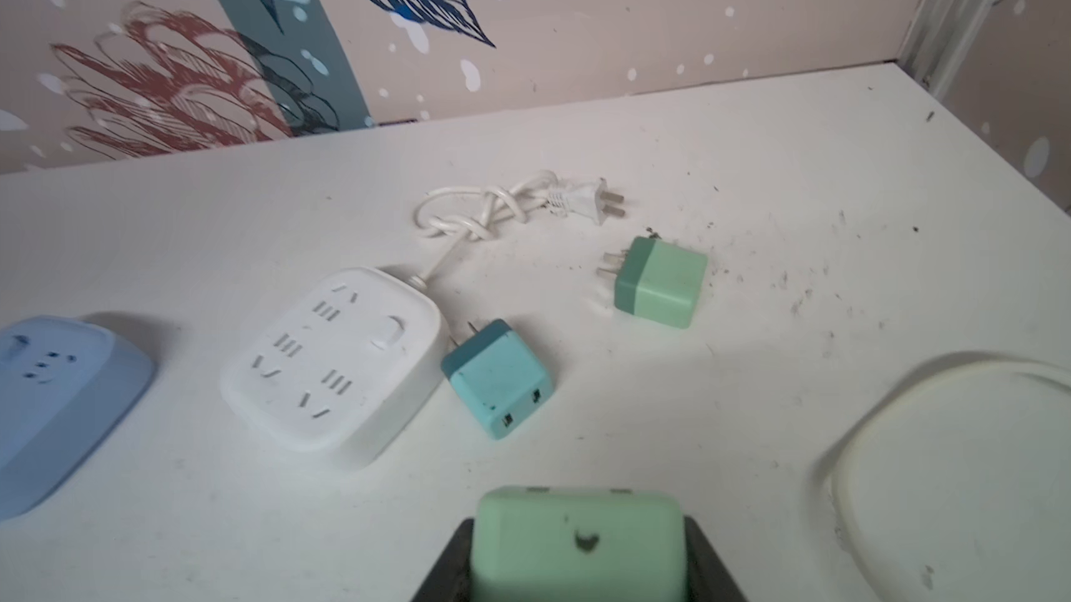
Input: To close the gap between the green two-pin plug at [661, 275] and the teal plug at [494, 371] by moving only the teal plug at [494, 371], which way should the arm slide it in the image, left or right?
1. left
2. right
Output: 2
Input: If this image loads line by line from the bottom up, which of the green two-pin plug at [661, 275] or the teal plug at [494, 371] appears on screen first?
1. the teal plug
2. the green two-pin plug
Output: 1
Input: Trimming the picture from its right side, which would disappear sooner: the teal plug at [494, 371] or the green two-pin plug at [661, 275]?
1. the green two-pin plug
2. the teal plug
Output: 1
